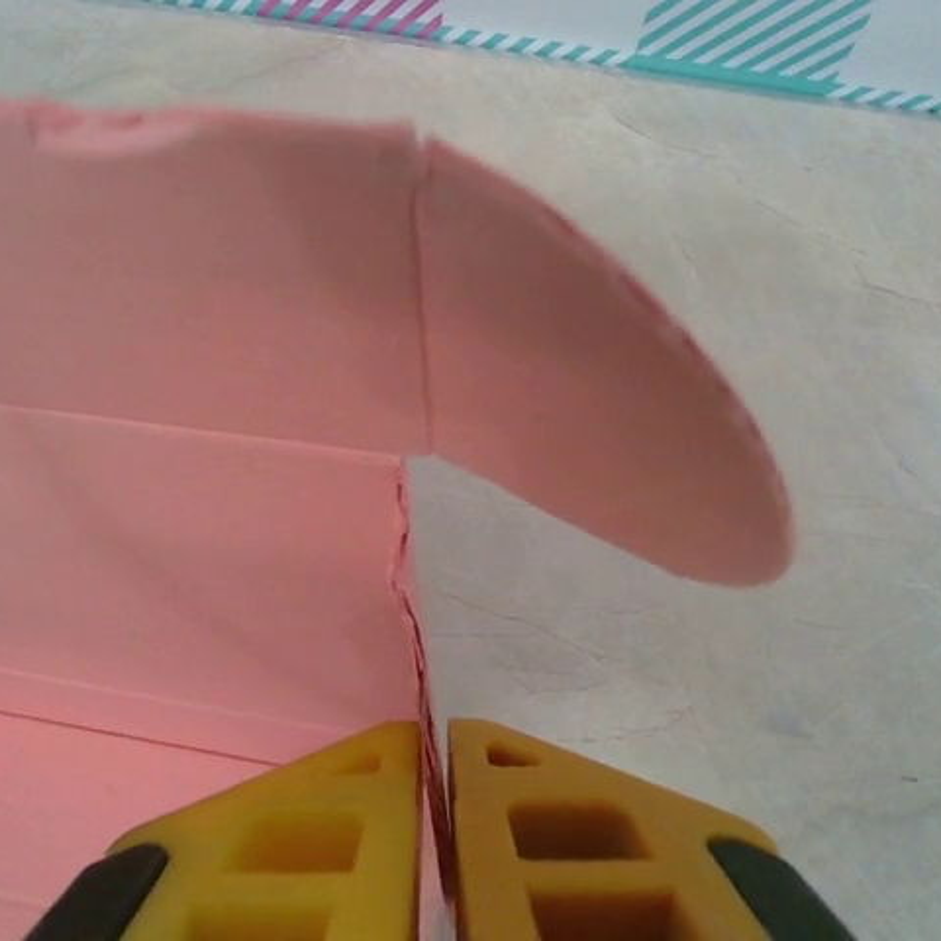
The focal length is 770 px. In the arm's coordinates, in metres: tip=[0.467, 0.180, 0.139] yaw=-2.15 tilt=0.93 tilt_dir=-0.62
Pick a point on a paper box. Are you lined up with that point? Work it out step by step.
Paper box: pixel (132, 361)
Where the gripper would land, going straight down: (412, 817)
Offset right in the image ≈ -0.034 m
Offset up in the image ≈ 0.040 m
Image right, in the arm's axes = (cos(yaw), sin(yaw)) = (cos(-2.15), sin(-2.15)) = (-0.547, -0.837)
Image up, in the arm's axes = (-sin(yaw), cos(yaw)) = (0.837, -0.547)
Move = offset right × image right + offset up × image up = -0.034 × (-0.547, -0.837) + 0.040 × (0.837, -0.547) = (0.052, 0.007) m
Goal = tip + move = (0.467, 0.180) + (0.052, 0.007) = (0.519, 0.187) m
Distance to move = √(0.052² + 0.007²) = 0.052 m
Lined up (within 0.02 m)? 0.052 ≥ 0.02, so no
